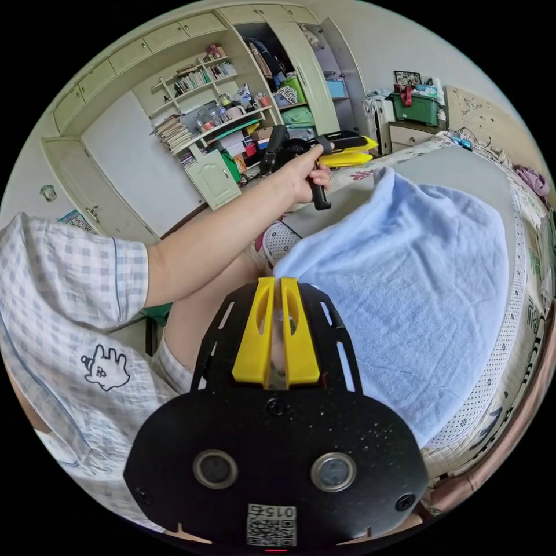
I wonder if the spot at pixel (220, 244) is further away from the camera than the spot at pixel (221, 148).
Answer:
No.
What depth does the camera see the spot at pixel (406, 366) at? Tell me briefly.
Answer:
0.137 m from the camera.
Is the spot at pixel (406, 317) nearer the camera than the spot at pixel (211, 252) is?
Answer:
Yes.
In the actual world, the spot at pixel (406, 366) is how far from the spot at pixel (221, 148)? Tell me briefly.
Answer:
They're about 2.522 m apart.
